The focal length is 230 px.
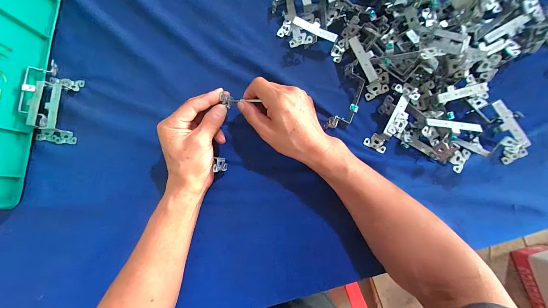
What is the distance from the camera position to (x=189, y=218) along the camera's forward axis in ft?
1.008

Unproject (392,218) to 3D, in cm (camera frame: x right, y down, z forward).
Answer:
(13.8, 7.5, 27.1)

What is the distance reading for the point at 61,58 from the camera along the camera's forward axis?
1.254 feet

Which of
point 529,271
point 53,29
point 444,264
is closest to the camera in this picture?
point 444,264

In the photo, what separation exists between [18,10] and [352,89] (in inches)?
20.00

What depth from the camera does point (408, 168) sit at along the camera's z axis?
0.339 meters

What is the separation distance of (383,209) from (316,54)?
24.7 centimetres

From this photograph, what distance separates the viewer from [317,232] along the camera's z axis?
34.3cm

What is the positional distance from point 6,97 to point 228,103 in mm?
324

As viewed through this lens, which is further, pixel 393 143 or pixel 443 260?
pixel 393 143

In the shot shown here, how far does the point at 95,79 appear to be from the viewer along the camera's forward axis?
1.242 feet

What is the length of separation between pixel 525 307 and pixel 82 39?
4.947ft

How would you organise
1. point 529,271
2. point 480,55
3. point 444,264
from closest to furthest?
1. point 444,264
2. point 480,55
3. point 529,271

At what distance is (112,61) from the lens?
14.94 inches

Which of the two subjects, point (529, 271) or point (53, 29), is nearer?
point (53, 29)

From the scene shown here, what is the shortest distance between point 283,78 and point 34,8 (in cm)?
40.1

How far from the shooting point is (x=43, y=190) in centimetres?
36.8

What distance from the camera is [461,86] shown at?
32.3 cm

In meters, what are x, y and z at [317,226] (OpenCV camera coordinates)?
(0.064, 0.106, 0.342)

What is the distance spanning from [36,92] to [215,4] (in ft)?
1.006

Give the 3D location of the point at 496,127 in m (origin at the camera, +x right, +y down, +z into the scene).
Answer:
(0.309, -0.037, 0.323)

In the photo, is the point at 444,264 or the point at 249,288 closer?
the point at 444,264

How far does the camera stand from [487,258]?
865 millimetres
